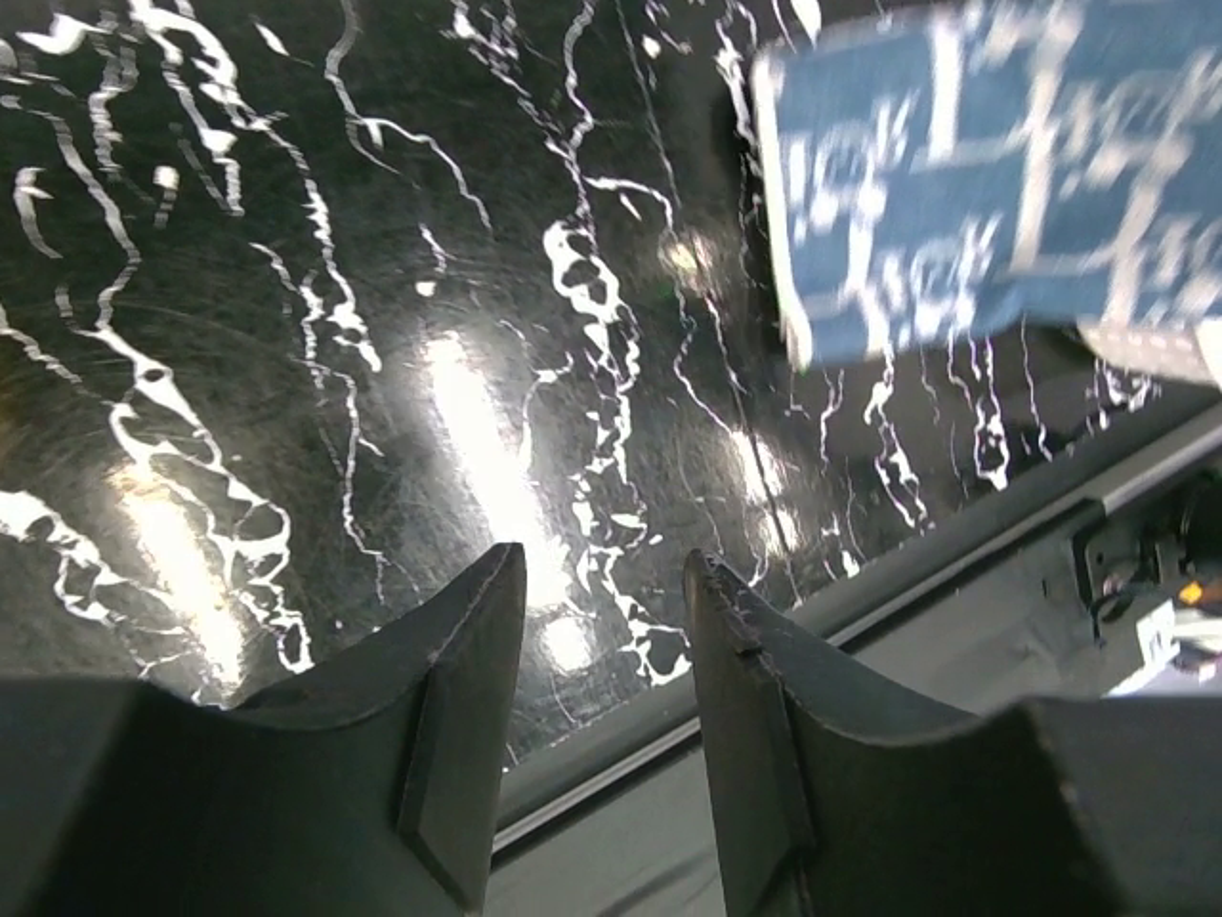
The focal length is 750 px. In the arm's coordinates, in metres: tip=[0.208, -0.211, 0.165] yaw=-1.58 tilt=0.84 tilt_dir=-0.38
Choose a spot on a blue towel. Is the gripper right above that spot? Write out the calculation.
Blue towel: at (982, 167)
Where the gripper would land: (457, 475)
Offset right in the image ~ 0.203 m
Offset up in the image ~ 0.128 m
Image right, in the arm's axes = (cos(yaw), sin(yaw)) = (cos(-1.58), sin(-1.58)) = (-0.009, -1.000)
Image up, in the arm's axes = (-sin(yaw), cos(yaw)) = (1.000, -0.009)
Move = offset right * image right + offset up * image up = 0.203 * (-0.009, -1.000) + 0.128 * (1.000, -0.009) = (0.126, -0.204) m
Target = tip + move = (0.208, -0.211) + (0.126, -0.204) = (0.334, -0.415) m
Distance to move = sqrt(0.126**2 + (-0.204)**2) = 0.240 m
Lined up (within 0.02 m)? 0.240 >= 0.02, so no
